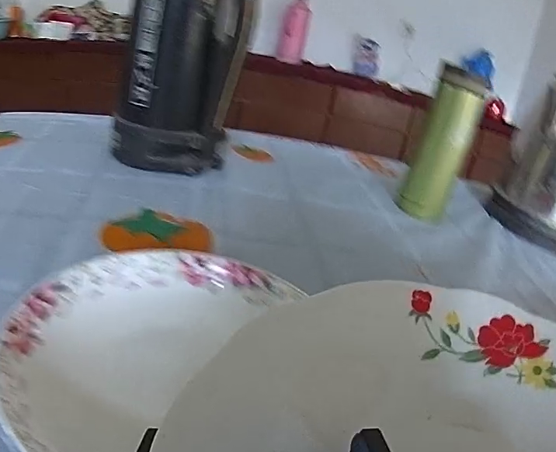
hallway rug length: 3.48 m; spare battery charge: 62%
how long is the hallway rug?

the hallway rug is 3.48 m long.

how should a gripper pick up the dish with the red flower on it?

grip it gently by the rim and keep it level, since it could chip or break if dropped.

In this picture, how far from the camera is the dark thermos located at (189, 32)?

44.5 cm from the camera.

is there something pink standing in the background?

yes, there is

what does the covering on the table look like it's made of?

it looks like a thin sheet of plastic or vinyl.

